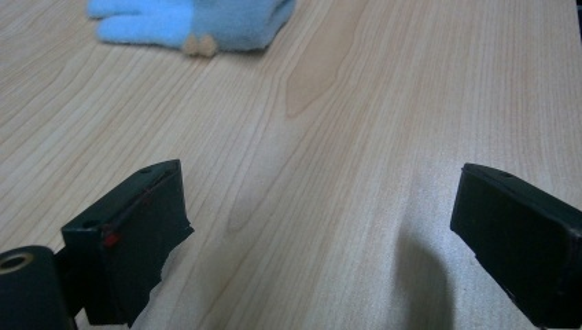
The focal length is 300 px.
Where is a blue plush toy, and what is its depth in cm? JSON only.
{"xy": [201, 26], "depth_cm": 15.6}
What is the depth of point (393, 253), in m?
0.10
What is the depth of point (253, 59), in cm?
16.1
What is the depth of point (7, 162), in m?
0.13
